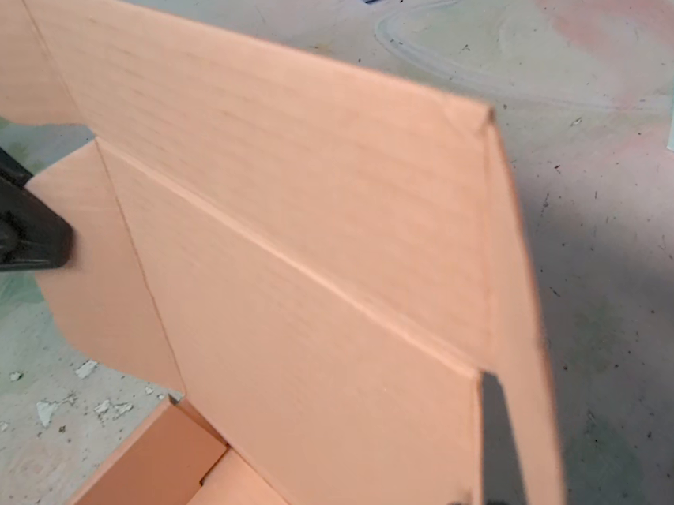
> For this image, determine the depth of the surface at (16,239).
196mm
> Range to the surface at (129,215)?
185mm
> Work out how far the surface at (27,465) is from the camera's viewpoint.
296mm
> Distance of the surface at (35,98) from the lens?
179mm
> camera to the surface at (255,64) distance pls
96mm
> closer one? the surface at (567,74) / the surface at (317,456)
the surface at (317,456)
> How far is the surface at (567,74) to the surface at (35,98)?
278mm
